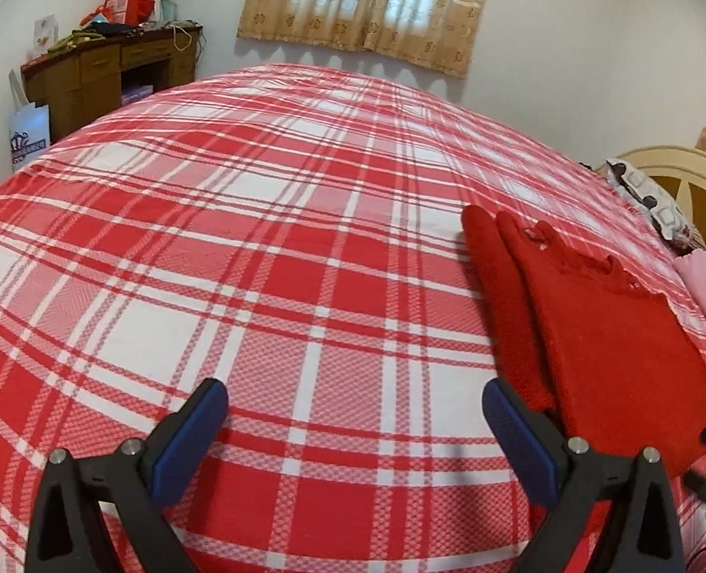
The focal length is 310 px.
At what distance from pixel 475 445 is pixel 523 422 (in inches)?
2.22

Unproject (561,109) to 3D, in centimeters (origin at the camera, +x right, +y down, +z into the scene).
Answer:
(150.8, -129.5, 156.7)

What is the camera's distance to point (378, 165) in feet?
1.021

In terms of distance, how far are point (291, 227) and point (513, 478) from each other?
0.199 m

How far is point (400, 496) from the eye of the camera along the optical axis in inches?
3.93

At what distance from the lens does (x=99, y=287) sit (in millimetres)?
128

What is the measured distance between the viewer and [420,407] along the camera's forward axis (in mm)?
131

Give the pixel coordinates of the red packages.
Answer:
[129,1]

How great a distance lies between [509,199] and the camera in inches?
13.42

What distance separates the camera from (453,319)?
176mm

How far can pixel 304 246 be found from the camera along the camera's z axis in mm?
191

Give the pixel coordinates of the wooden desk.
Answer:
(106, 76)

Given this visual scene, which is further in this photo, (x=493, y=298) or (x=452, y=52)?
(x=452, y=52)

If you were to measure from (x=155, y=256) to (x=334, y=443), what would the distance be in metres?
0.142

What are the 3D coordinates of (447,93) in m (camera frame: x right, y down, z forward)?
(0.626, -1.292, 1.690)

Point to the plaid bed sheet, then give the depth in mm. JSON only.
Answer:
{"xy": [261, 252], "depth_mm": 179}

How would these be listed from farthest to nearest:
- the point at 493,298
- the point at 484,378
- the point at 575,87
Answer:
the point at 575,87 > the point at 493,298 > the point at 484,378

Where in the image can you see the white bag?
(31, 134)

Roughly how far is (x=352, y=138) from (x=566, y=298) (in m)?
0.302

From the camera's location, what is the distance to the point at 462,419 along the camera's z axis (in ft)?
0.427

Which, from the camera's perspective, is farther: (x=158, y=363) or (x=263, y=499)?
(x=158, y=363)
